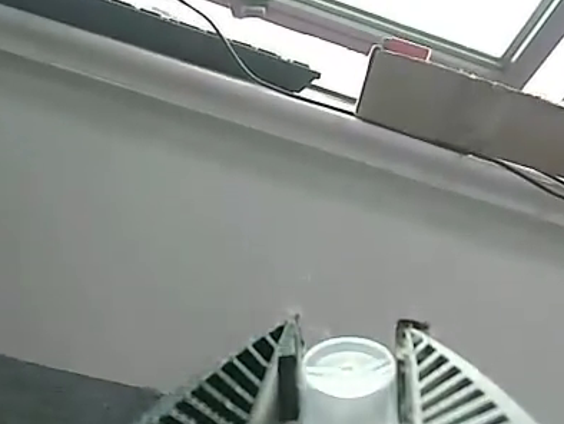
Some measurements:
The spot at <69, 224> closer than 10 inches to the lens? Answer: No
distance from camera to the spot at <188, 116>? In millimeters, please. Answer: Roughly 473 millimeters
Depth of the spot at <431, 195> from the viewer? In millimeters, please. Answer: Roughly 490 millimeters
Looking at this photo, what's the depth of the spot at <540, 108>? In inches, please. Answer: Roughly 16.5 inches
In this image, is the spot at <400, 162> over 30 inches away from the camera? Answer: No
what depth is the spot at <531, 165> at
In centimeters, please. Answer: Roughly 43.3 centimeters
